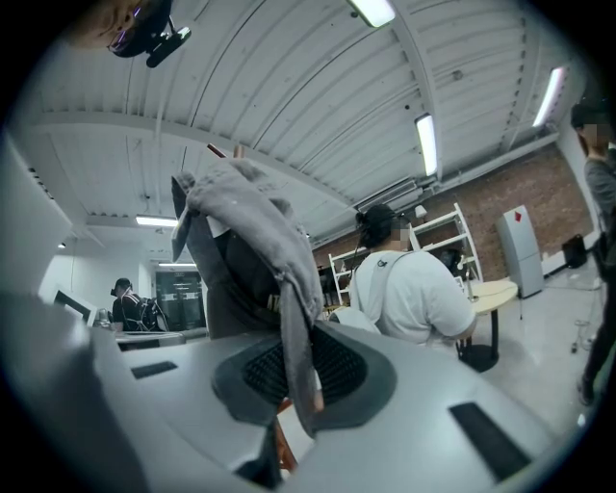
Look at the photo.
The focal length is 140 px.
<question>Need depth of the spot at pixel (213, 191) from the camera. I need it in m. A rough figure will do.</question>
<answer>0.1 m</answer>
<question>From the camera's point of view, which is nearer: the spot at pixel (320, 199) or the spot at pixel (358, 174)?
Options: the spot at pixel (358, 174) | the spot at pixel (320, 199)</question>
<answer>the spot at pixel (358, 174)</answer>
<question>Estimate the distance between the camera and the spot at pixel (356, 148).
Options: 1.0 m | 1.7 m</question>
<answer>1.7 m</answer>
